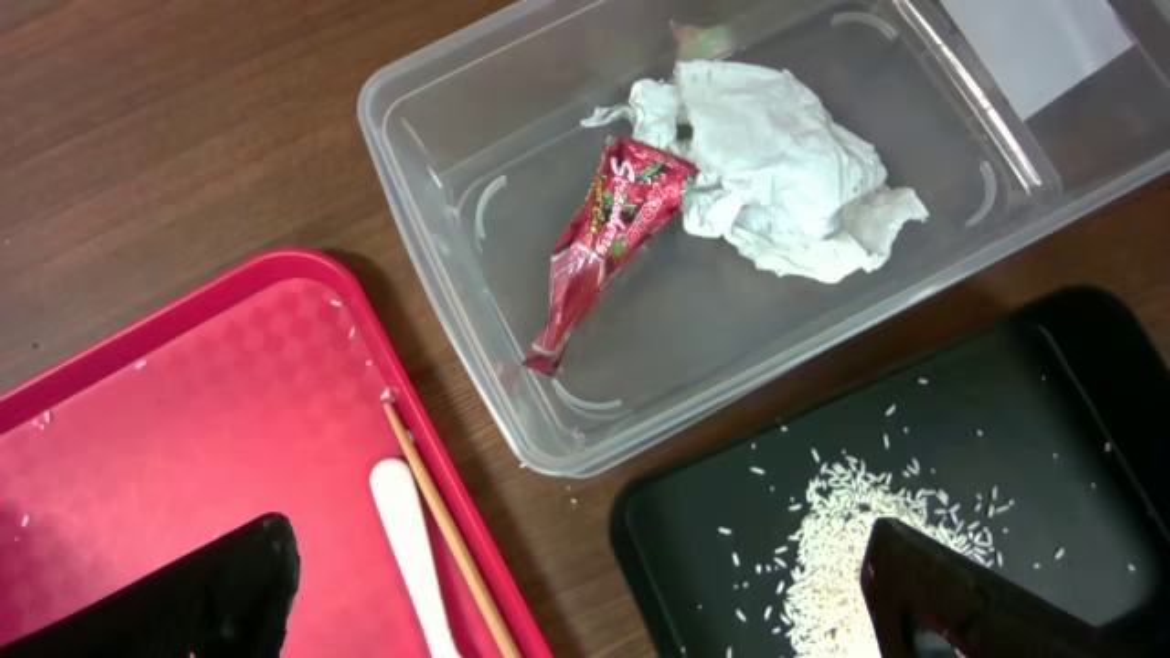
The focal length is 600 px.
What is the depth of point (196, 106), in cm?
36.6
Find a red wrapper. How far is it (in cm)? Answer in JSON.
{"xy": [644, 174], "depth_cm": 31.6}
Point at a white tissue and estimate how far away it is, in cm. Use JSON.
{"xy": [790, 198], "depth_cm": 27.5}
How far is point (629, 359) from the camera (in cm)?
32.3
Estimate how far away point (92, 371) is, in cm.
32.8
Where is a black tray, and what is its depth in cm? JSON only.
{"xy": [1046, 390], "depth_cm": 31.1}
